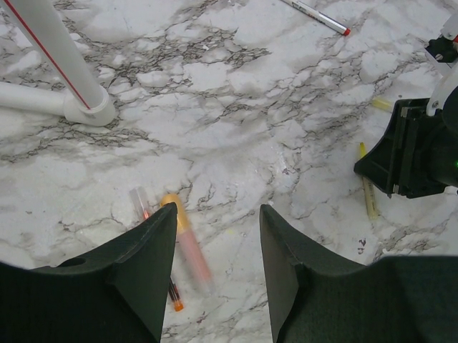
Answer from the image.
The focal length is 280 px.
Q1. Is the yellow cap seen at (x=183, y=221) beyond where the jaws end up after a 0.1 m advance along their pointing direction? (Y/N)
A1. N.

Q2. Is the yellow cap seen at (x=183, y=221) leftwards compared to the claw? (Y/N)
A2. Y.

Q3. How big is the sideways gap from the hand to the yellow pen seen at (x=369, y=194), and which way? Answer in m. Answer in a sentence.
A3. The lateral shift required before the jaws line up with the yellow pen seen at (x=369, y=194) is 0.192 m to the right.

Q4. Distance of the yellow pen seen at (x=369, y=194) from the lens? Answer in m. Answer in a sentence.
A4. The estimated depth of the yellow pen seen at (x=369, y=194) from the camera is 0.373 m.

